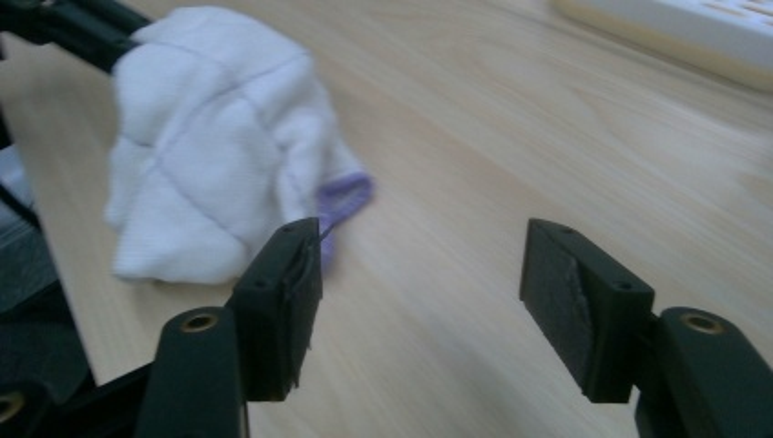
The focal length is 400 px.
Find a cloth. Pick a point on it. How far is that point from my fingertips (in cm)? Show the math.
Where the fingertips would meet: at (417, 242), depth ≈ 11.2 cm
Cloth: at (210, 156), depth ≈ 16.0 cm
Forward = object depth − fingertip depth = 16.0 − 11.2 = 4.8 cm
Right of the fingertips ≈ -8.0 cm
Down from the fingertips ≈ -3.2 cm
Distance = √(forward² + right² + down²) = √(4.8² + (-8.0)² + (-3.2)²) = 9.9 cm
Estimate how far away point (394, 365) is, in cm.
14.3
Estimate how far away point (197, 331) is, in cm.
6.2
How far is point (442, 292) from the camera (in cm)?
15.6
